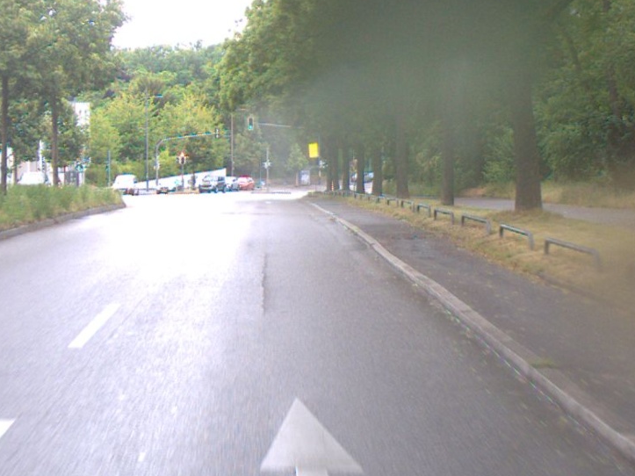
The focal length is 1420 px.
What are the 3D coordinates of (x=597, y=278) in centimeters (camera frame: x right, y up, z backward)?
(283, -39, -1446)

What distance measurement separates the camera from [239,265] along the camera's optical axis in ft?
61.7

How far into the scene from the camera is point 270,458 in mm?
7056

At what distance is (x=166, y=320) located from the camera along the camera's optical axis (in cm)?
1241

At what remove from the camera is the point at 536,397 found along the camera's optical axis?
9046 mm

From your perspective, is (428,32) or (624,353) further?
(428,32)

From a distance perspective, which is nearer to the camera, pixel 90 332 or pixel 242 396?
pixel 242 396

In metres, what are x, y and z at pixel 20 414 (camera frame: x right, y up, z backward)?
(-1.68, -0.95, -8.07)

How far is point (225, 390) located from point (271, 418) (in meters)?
0.94

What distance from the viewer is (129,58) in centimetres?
4104

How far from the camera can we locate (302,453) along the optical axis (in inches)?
280

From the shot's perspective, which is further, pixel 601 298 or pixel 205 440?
pixel 601 298

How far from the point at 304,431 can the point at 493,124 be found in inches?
2092

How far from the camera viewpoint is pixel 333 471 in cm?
690

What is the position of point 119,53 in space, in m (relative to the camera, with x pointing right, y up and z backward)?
(-5.71, 5.08, -40.66)

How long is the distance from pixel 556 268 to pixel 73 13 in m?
20.4

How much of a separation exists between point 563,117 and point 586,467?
40.5m

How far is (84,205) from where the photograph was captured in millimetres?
37376

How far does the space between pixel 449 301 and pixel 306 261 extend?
5.79m

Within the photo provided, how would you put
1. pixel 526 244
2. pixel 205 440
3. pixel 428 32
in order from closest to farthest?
pixel 205 440, pixel 526 244, pixel 428 32

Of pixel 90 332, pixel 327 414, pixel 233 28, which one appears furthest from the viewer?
pixel 233 28

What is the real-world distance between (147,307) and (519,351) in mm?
4391

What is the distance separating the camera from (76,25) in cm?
3300
